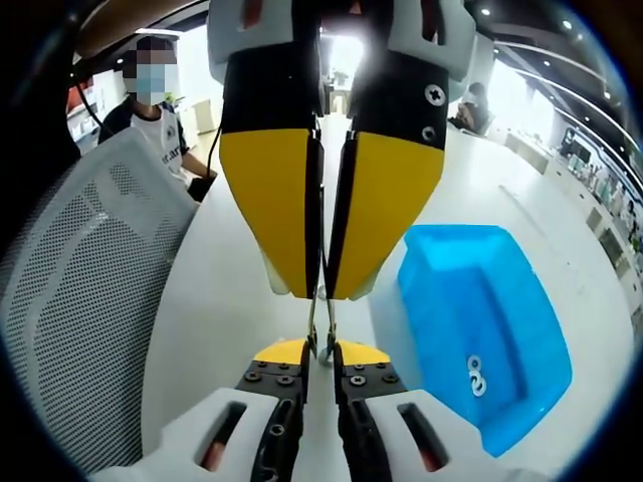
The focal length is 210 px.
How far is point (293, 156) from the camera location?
42mm

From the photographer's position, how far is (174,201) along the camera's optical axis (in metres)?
0.220

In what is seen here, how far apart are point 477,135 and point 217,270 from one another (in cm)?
238.6

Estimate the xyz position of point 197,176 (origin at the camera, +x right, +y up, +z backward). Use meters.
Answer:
(-0.537, 0.294, -0.755)

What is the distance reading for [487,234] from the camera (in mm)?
152

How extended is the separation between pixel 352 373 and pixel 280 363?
30 mm

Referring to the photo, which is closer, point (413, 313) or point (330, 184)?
point (413, 313)

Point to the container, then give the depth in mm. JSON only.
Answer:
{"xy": [482, 332], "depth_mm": 131}

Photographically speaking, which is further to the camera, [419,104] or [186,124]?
[186,124]

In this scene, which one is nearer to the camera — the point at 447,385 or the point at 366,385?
the point at 366,385

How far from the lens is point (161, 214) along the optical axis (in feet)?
0.653

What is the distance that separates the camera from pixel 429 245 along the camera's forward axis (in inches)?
6.00

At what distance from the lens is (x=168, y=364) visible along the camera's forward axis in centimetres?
11.3

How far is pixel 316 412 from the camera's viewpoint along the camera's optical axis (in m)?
0.104

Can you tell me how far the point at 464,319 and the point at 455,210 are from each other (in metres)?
0.172

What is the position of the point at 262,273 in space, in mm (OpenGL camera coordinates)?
(-54, -25, -180)

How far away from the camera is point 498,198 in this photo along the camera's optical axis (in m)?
0.294

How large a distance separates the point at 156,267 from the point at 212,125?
13.564 ft
